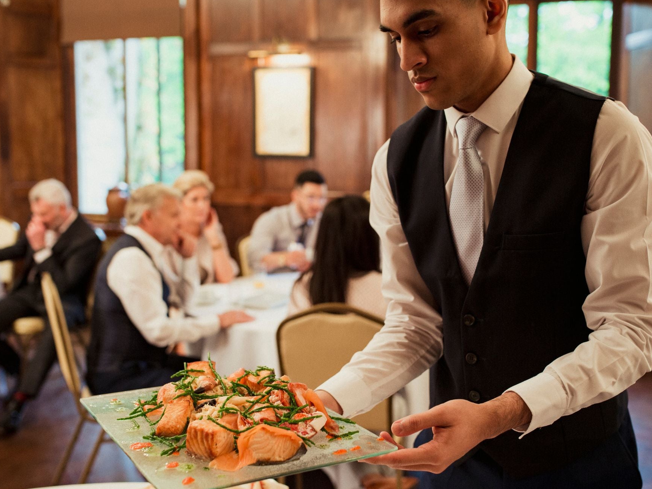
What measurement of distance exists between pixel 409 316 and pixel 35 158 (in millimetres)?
6999

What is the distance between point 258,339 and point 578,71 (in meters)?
3.97

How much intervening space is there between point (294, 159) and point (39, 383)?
319cm

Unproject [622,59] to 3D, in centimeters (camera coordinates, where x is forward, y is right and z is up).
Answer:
(559, 226, 141)

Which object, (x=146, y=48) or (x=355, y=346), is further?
(x=146, y=48)

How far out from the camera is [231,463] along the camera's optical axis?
3.20 ft

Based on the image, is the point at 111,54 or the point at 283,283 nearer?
the point at 283,283

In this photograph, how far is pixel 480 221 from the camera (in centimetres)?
132

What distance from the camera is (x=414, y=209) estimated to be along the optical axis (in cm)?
141

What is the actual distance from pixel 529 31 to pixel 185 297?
376 centimetres

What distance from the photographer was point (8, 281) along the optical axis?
20.2 ft

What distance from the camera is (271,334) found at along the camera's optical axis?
314cm

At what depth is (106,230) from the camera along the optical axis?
7.31 m

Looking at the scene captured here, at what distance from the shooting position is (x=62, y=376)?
5.22m

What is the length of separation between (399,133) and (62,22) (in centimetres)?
684

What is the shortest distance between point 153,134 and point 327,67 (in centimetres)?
195

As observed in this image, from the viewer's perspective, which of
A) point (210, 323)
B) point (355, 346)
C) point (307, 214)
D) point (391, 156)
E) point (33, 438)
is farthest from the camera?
point (307, 214)

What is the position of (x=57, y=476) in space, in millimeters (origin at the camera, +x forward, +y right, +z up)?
(3216, -1170, -1011)

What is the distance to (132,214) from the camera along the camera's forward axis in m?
3.30

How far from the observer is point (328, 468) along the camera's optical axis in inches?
131

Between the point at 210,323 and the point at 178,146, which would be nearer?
the point at 210,323

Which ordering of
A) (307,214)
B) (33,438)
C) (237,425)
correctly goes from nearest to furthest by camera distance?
(237,425) → (33,438) → (307,214)

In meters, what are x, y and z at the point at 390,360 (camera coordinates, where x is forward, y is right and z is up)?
(1.40, 0.12, -0.22)
